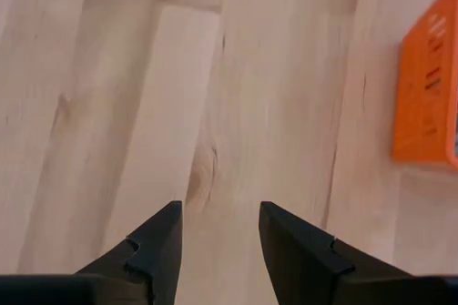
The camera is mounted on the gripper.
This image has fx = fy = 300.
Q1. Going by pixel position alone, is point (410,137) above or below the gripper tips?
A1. In the 2D image, point (410,137) is above the gripper tips.

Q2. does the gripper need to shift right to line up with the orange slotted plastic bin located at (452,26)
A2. yes

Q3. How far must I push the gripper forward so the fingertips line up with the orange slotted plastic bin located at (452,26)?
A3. Around 71 millimeters to go.

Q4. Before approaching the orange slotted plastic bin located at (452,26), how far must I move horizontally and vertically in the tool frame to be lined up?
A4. It's 121 millimeters to the right and 68 millimeters up.

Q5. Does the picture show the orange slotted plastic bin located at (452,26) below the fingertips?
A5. No.

